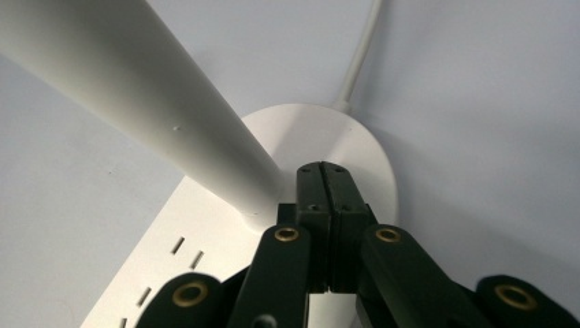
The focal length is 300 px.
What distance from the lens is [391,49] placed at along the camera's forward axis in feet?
0.57

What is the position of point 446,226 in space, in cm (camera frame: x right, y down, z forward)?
(6.7, 2.7, 12.6)

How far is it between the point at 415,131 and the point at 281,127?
0.221 ft

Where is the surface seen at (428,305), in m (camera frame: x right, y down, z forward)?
(0.023, 0.023, 0.048)

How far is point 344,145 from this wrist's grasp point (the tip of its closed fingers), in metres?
0.02

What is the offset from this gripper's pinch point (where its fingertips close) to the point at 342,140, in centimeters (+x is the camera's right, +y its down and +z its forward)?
(1.4, -1.7, 1.4)

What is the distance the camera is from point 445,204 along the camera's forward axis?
0.425ft

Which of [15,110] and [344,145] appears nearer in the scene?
[344,145]

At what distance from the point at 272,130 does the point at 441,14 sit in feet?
0.41

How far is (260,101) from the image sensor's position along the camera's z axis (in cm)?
19.0

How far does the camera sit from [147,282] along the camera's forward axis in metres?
0.13

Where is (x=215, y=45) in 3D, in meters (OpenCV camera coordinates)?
(-0.058, -0.092, 0.232)

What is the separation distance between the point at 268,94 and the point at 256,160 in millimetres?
111

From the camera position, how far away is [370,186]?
0.373 ft

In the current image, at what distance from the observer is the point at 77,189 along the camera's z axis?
21.3 centimetres

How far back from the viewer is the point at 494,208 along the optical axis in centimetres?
12.3

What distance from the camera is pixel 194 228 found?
13.0 centimetres

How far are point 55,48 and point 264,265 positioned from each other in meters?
0.05

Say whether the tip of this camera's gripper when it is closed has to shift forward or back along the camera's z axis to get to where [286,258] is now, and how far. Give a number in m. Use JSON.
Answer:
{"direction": "back", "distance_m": 0.052}

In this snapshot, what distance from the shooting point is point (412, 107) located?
0.508 feet

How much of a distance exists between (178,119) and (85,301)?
168 millimetres

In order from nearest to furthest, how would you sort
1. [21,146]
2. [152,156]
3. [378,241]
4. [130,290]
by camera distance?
1. [378,241]
2. [130,290]
3. [152,156]
4. [21,146]

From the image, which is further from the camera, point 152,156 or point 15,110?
point 15,110

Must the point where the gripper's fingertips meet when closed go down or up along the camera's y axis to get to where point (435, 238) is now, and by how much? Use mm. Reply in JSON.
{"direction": "down", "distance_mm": 25}

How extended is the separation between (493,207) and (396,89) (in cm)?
7.6

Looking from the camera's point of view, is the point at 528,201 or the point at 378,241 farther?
the point at 528,201

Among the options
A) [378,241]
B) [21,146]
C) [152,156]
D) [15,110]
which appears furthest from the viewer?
[15,110]
